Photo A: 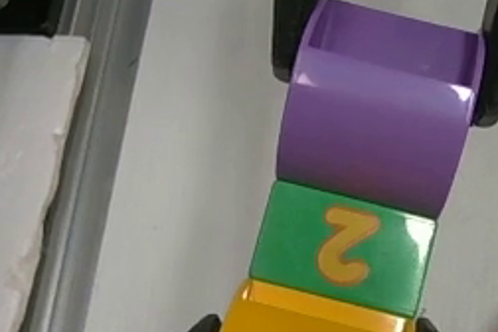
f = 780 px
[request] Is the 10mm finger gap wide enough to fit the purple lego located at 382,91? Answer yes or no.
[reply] No.
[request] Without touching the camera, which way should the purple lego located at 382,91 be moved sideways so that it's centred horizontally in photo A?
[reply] left
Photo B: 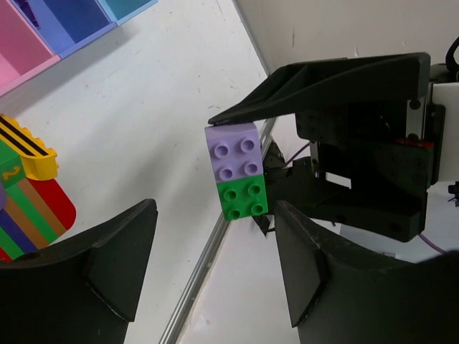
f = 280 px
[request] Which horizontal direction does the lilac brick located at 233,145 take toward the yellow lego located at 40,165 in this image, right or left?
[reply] left
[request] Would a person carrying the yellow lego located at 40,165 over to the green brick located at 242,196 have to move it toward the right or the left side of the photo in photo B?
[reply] right
